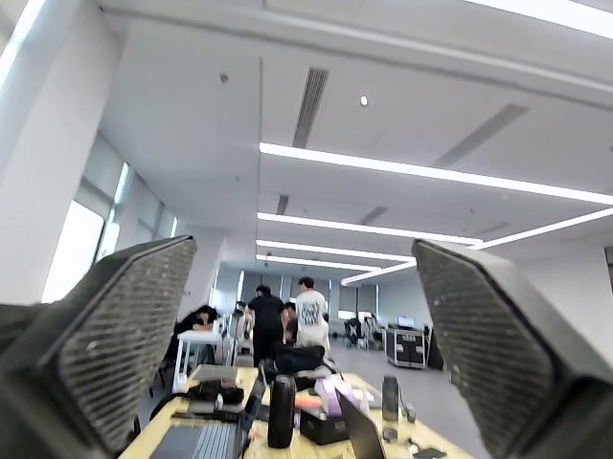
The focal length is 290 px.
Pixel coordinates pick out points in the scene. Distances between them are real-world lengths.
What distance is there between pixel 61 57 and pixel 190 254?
5.879 feet

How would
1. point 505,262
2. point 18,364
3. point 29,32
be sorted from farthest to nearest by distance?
point 29,32 → point 505,262 → point 18,364

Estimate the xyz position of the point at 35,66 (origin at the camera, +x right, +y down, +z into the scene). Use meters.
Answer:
(-1.167, -0.741, 1.228)

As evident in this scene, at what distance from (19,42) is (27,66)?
15.2 cm

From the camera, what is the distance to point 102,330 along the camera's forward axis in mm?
56

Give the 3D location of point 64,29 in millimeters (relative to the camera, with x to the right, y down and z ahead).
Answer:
(-1099, -952, 1295)

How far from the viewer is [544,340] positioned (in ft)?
0.162

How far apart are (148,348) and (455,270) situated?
7.7 centimetres

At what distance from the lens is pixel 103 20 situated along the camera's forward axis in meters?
1.539

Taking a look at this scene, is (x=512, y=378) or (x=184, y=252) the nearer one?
(x=512, y=378)

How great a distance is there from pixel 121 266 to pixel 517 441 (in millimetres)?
87

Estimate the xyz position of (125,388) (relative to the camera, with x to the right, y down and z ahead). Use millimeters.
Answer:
(-38, 32, 62)

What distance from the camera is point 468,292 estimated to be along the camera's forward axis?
67 millimetres

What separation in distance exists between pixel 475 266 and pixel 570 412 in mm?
30

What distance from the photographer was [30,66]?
4.013 ft

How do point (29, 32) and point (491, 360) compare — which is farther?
point (29, 32)

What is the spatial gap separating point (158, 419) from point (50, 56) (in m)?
1.616

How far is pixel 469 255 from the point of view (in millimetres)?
71

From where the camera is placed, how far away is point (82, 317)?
0.172 feet

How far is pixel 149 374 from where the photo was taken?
0.071 metres

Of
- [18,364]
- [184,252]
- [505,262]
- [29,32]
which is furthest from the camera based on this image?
[29,32]

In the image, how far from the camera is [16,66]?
1.212 meters
